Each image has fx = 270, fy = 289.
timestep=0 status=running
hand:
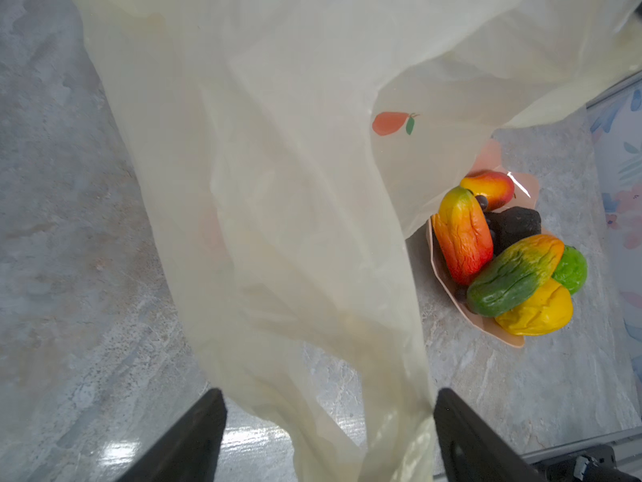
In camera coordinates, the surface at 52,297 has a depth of 21.6 cm.
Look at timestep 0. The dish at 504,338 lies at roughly 30.5 cm from the camera.
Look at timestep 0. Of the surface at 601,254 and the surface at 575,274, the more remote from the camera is the surface at 601,254.
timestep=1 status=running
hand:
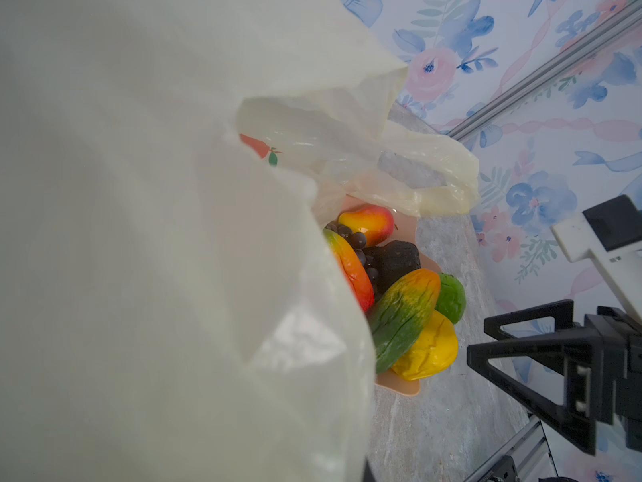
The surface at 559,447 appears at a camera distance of 56.3 cm.
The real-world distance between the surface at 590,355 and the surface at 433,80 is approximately 67.8 cm.
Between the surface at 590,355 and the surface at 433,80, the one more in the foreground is the surface at 590,355.
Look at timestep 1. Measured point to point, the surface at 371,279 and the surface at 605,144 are 67.0 cm apart.
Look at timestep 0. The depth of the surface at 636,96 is 63.0 cm.
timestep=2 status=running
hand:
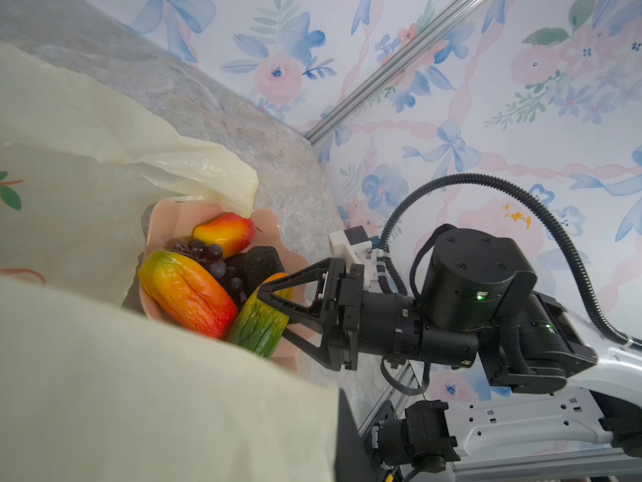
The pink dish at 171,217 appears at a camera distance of 31.0 cm.
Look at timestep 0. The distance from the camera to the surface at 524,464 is 5.8 cm.
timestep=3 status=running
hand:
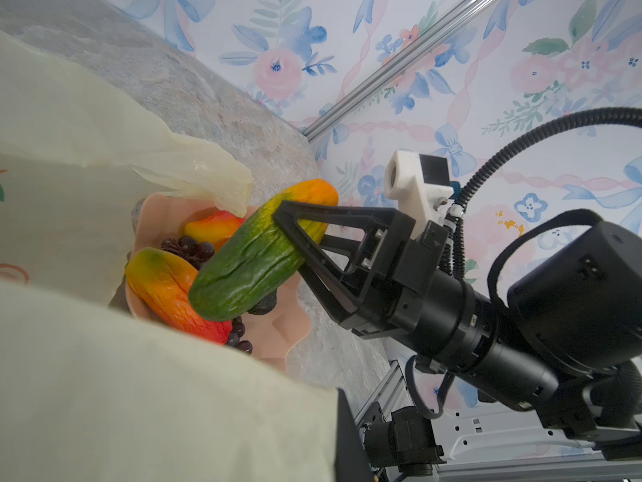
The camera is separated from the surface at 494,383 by 16.4 cm.
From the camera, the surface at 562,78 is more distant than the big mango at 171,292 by 36.7 cm.
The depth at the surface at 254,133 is 63.0 cm.
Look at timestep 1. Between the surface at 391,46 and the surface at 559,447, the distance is 90.1 cm.
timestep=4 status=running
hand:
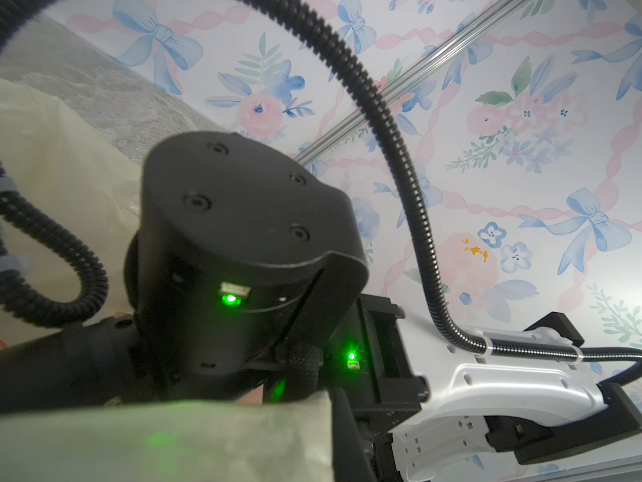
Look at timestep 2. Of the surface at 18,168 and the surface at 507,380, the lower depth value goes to the surface at 507,380.
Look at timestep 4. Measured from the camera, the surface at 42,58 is 37.5 cm away.
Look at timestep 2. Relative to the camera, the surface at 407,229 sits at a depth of 77.9 cm.
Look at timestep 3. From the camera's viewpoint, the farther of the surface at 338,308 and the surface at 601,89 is the surface at 601,89.
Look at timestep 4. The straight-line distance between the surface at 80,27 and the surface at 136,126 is 16.9 cm.
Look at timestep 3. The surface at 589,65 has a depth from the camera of 57.1 cm.
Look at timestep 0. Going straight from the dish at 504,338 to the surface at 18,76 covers 52.6 cm.
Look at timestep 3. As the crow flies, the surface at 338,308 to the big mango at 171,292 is 14.5 cm.
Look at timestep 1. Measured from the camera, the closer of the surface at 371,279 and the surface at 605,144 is the surface at 371,279.
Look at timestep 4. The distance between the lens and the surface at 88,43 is 46.7 cm.
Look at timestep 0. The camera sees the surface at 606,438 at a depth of 44.7 cm.
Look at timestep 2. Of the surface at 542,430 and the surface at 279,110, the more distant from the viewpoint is the surface at 279,110.
